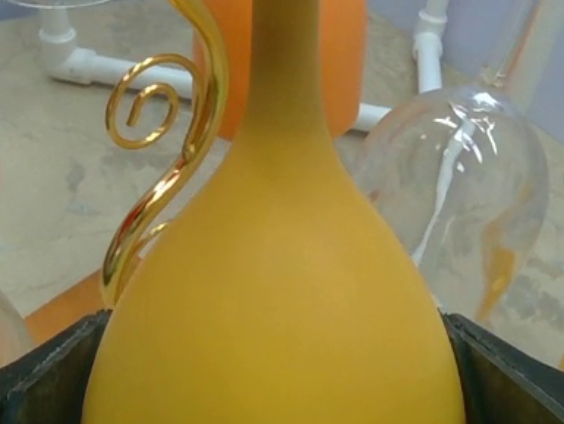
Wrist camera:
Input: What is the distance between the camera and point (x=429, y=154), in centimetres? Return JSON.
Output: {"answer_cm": 21.0}
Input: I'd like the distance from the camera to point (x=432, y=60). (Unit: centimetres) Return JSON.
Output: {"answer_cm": 67.4}
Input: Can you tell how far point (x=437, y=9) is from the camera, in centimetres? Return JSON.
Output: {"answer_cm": 69.4}
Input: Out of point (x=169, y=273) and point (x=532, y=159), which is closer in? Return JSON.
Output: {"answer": "point (x=169, y=273)"}
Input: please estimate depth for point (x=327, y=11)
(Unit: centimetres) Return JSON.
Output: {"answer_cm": 26.0}
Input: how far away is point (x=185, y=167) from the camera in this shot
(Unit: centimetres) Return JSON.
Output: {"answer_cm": 25.2}
